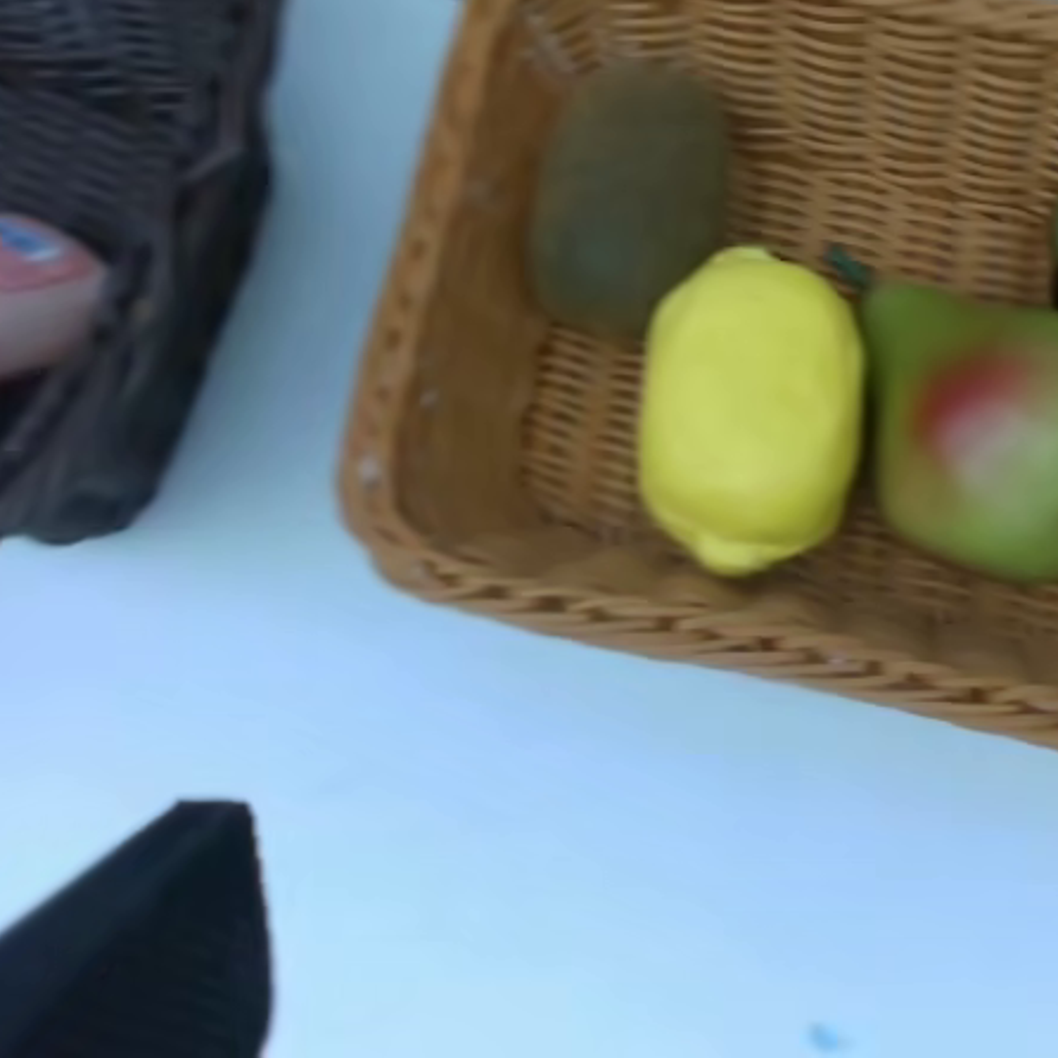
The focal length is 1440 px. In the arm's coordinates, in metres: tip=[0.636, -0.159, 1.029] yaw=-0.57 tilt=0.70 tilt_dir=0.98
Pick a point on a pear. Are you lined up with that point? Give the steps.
Pear: pixel (1011, 428)
Where the gripper would land if it went straight down: (684, 918)
Offset right in the image ≈ 0.081 m
Offset up in the image ≈ 0.120 m
Image right, in the arm's axes = (cos(yaw), sin(yaw)) = (cos(-0.57), sin(-0.57)) = (0.842, -0.540)
Image up, in the arm's axes = (-sin(yaw), cos(yaw)) = (0.540, 0.842)
Move = offset right × image right + offset up × image up = 0.081 × (0.842, -0.540) + 0.120 × (0.540, 0.842) = (0.133, 0.057) m
New position = tip + move = (0.636, -0.159) + (0.133, 0.057) = (0.769, -0.102) m
Length of the move = √(0.133² + 0.057²) = 0.145 m
Lined up (within 0.02 m)? 0.145 ≥ 0.02, so no
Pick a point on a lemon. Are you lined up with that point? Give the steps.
Lemon: pixel (757, 359)
Where the gripper would land if it went straight down: (684, 918)
Offset right in the image ≈ 0.017 m
Offset up in the image ≈ 0.139 m
Image right, in the arm's axes = (cos(yaw), sin(yaw)) = (cos(-0.57), sin(-0.57)) = (0.842, -0.540)
Image up, in the arm's axes = (-sin(yaw), cos(yaw)) = (0.540, 0.842)
Move = offset right × image right + offset up × image up = 0.017 × (0.842, -0.540) + 0.139 × (0.540, 0.842) = (0.089, 0.108) m
New position = tip + move = (0.636, -0.159) + (0.089, 0.108) = (0.725, -0.051) m
Length of the move = √(0.089² + 0.108²) = 0.140 m
Lined up (within 0.02 m)? 0.140 ≥ 0.02, so no
